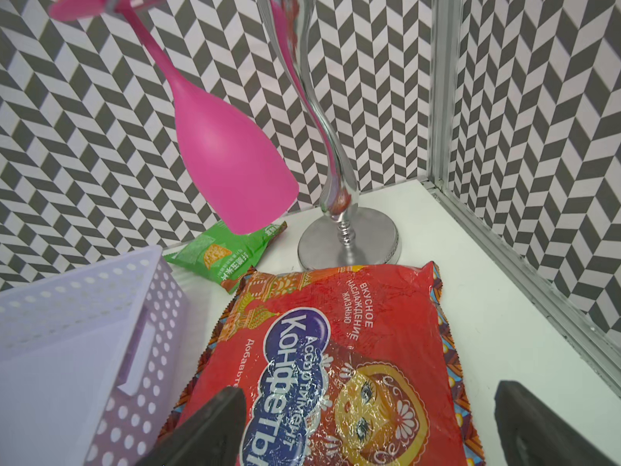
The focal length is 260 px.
Which sits closer to the camera, the red snack bag near (344, 355) or the basket wall near (82, 291), in this frame? Answer in JSON.
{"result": "red snack bag"}
Could you estimate how far pixel (75, 335) is from the camera? Use cm. A rough figure will do. Answer in JSON.
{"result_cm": 38}
farther from camera: pixel (419, 139) or pixel (132, 87)? Answer in JSON.
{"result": "pixel (419, 139)"}
If I'm looking through this camera, how far away is pixel (504, 134)? Use cm. A rough figure will do. Answer in JSON.
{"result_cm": 32}
